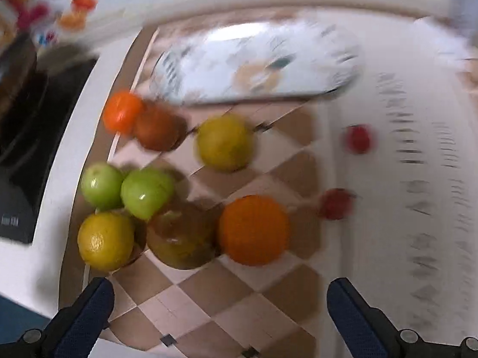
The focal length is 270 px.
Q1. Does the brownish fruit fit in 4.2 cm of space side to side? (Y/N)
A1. N

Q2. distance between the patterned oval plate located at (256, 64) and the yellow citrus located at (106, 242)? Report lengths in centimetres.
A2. 28

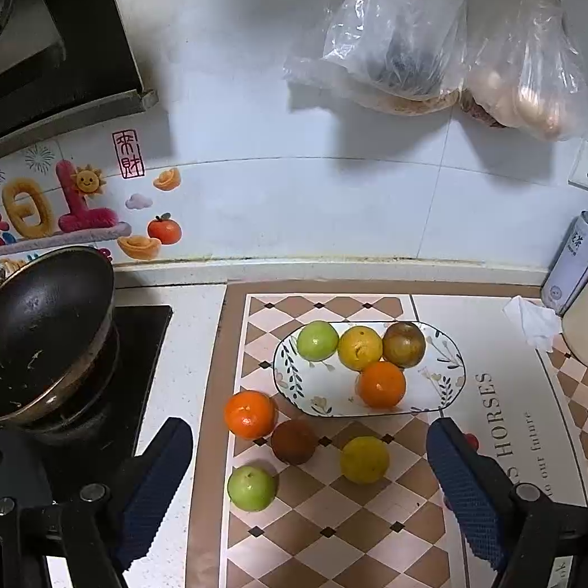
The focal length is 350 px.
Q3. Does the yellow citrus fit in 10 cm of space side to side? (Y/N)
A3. Y

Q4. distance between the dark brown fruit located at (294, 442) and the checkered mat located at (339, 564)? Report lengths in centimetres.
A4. 15

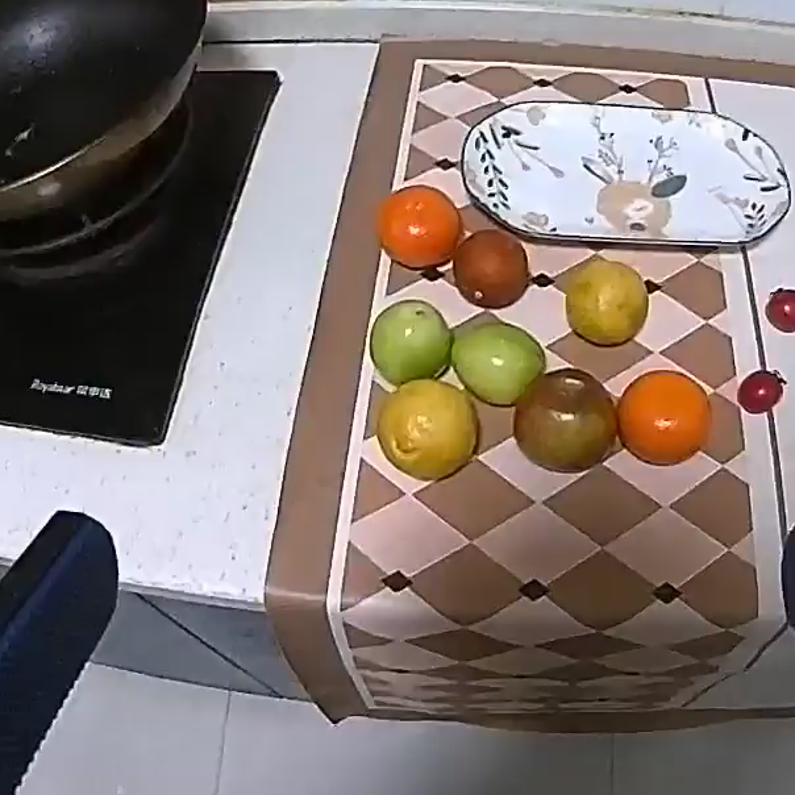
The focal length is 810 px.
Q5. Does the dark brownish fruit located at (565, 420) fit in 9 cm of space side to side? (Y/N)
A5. Y

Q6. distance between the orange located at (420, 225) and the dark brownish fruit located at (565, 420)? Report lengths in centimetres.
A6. 18

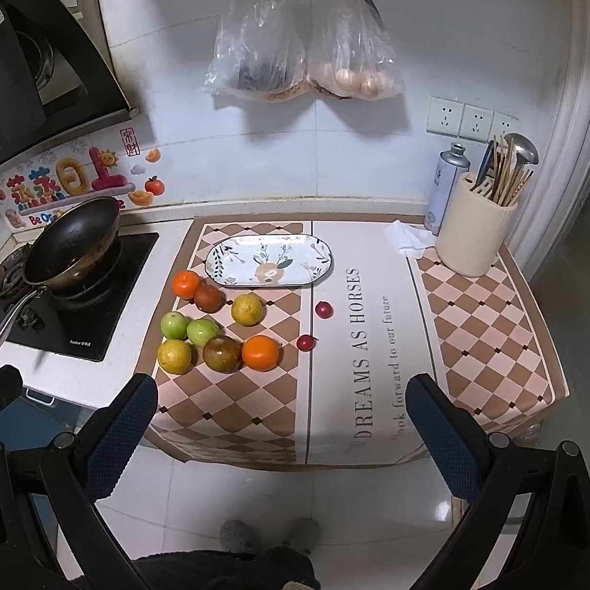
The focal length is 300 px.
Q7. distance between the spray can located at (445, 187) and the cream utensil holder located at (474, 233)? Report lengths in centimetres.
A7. 14

